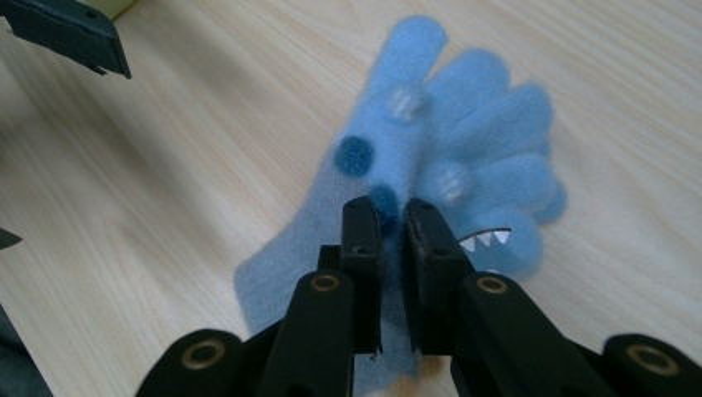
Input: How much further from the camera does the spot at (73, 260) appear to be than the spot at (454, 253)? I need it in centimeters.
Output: ~12.0 centimeters
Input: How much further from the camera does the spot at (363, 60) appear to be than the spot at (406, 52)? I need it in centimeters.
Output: ~8.9 centimeters
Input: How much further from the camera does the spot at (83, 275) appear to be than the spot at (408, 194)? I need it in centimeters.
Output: ~9.8 centimeters
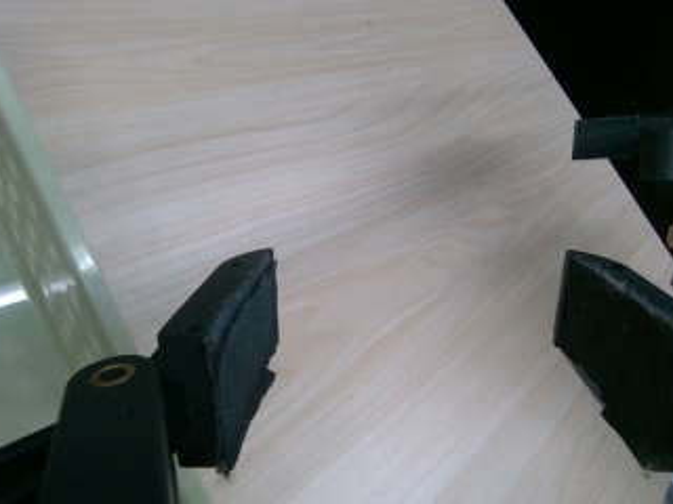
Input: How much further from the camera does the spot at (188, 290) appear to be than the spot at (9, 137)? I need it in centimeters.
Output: ~8.8 centimeters
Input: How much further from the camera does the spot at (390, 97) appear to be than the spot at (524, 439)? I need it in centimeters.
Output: ~6.7 centimeters
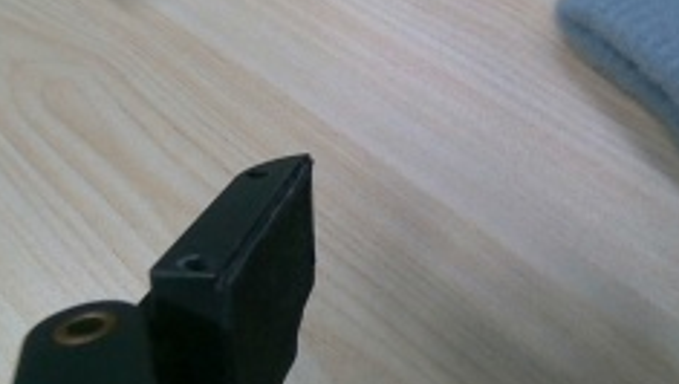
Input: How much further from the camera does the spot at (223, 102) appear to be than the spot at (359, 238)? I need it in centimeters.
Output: ~2.5 centimeters
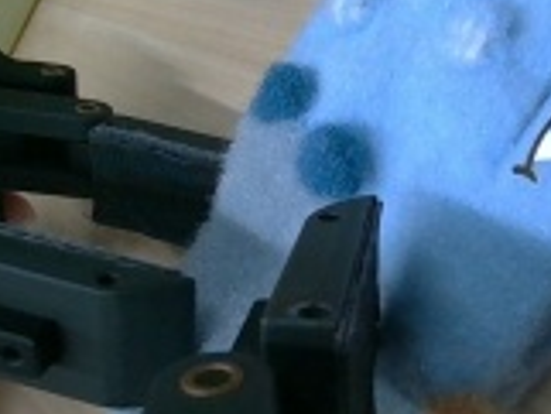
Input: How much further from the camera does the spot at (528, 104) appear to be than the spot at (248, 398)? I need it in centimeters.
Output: ~3.9 centimeters
